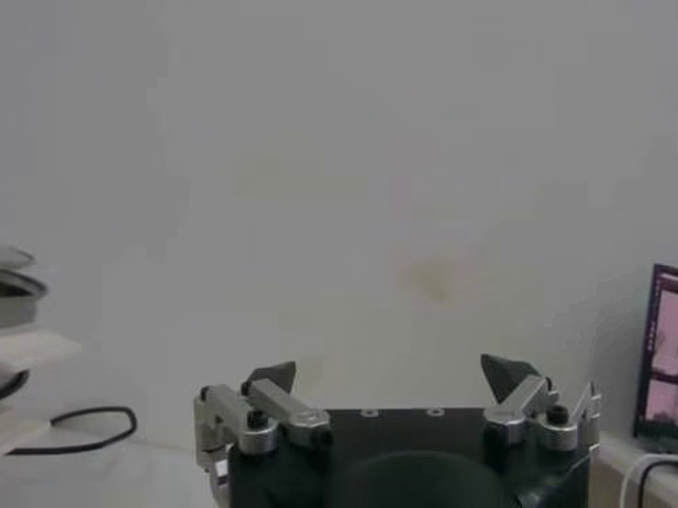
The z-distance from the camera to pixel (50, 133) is 66.7 cm.
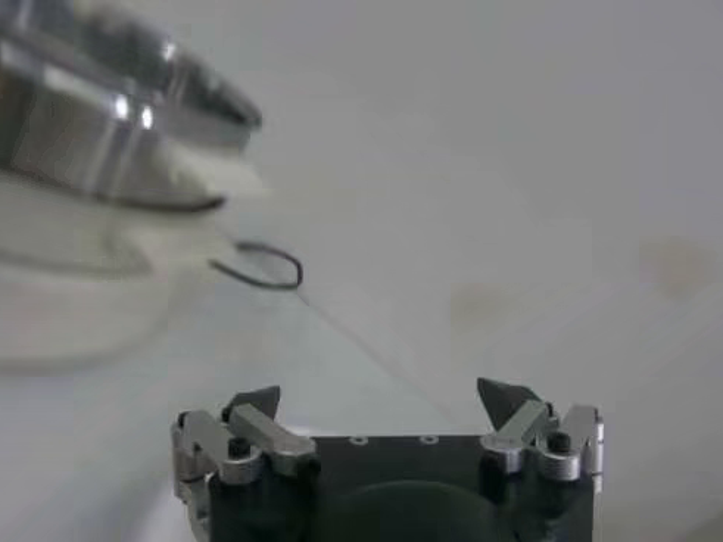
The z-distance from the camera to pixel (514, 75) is 57.3 cm.
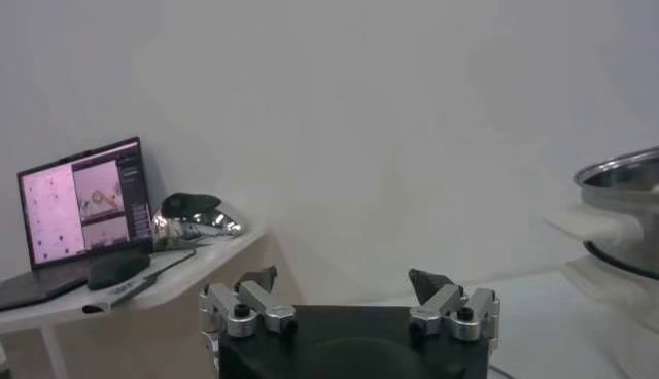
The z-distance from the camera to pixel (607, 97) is 59.0 cm.
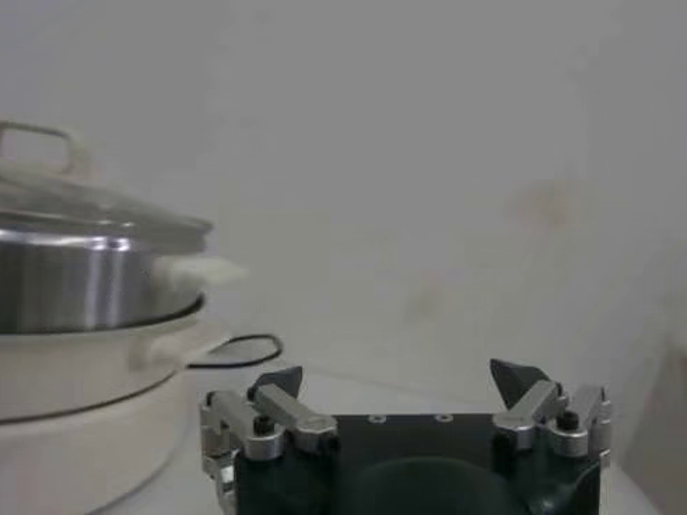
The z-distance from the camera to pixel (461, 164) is 68.1 cm.
